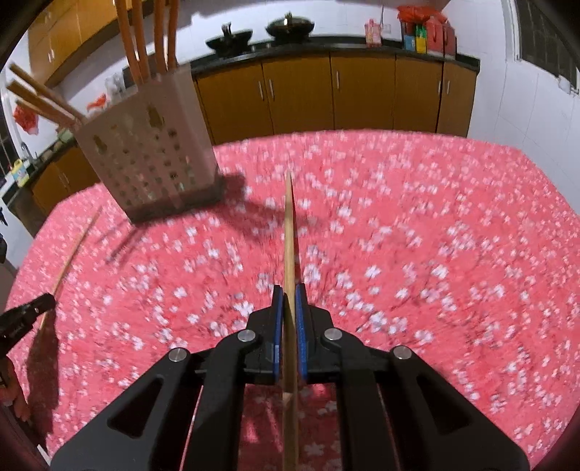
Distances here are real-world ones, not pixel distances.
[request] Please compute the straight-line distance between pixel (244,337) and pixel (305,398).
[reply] 6.4 cm
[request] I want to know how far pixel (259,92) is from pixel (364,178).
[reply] 115.6 cm
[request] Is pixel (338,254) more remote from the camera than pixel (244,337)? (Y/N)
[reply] Y
